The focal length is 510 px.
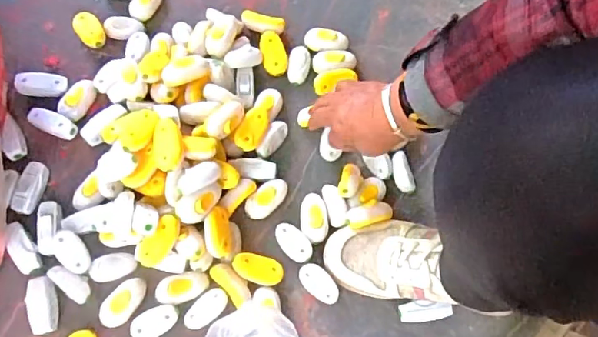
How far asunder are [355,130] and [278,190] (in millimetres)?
141

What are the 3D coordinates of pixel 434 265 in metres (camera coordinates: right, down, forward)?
(0.149, 0.106, 0.563)

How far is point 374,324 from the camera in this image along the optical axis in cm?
60.9

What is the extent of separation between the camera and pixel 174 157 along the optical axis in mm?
566

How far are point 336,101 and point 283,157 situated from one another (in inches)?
5.46

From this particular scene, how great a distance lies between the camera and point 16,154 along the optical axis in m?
0.629

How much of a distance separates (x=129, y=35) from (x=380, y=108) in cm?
37.6

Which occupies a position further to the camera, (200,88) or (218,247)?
(200,88)

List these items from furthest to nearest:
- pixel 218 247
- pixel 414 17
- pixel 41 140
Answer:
pixel 414 17, pixel 41 140, pixel 218 247

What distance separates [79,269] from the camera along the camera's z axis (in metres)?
0.581

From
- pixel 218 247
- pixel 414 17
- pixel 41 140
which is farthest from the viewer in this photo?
pixel 414 17

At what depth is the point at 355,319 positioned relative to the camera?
610 millimetres

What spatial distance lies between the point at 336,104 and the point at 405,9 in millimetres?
281

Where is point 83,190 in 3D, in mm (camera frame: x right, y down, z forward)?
(-255, 26, 604)

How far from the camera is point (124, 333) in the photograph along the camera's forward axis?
584 mm

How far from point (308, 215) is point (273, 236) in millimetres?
55

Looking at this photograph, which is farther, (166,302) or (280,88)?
(280,88)

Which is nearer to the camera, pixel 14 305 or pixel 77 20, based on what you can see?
pixel 14 305

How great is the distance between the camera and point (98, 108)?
0.661m

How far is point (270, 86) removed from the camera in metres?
0.701

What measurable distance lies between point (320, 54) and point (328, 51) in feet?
0.041

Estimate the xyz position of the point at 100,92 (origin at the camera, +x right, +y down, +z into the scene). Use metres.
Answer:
(-0.257, -0.098, 0.661)

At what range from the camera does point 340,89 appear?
59.3cm
